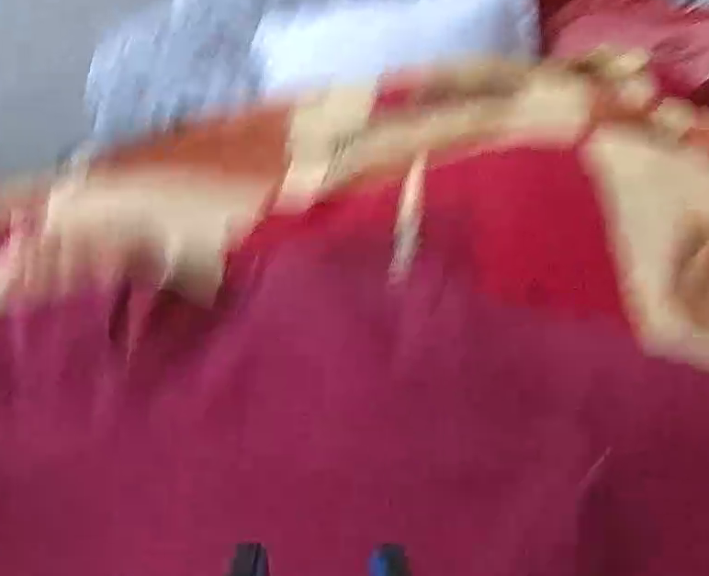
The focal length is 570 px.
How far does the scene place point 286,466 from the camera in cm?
18.4

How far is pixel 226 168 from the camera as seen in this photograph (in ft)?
1.634

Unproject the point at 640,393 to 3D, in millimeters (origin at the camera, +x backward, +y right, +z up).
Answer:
(-162, 92, -29)

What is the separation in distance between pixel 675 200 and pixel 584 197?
62mm

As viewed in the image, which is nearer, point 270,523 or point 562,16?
point 270,523

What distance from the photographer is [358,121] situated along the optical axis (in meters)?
0.468

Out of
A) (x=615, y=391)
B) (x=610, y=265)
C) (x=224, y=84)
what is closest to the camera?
(x=615, y=391)

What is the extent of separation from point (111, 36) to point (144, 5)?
0.258 metres

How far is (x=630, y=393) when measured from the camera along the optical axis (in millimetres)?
163

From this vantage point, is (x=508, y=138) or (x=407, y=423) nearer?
(x=407, y=423)

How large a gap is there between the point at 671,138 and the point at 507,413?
298 millimetres

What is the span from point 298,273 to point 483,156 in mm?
177

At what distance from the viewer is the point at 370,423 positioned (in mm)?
180

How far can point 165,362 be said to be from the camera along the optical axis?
0.248 m

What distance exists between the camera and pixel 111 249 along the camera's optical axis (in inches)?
15.44

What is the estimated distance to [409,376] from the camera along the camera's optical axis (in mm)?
187

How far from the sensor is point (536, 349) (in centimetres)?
18.4

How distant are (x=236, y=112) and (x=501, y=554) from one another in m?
0.485

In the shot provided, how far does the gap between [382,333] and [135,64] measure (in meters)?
0.918

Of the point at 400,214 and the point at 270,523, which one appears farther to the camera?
the point at 400,214

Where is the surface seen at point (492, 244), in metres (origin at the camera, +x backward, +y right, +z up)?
(-0.299, 0.074, 0.025)

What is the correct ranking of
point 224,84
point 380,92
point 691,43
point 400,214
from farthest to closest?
point 224,84, point 691,43, point 380,92, point 400,214

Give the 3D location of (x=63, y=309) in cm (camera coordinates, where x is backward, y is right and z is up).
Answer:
(-30.9, -17.4, -0.6)
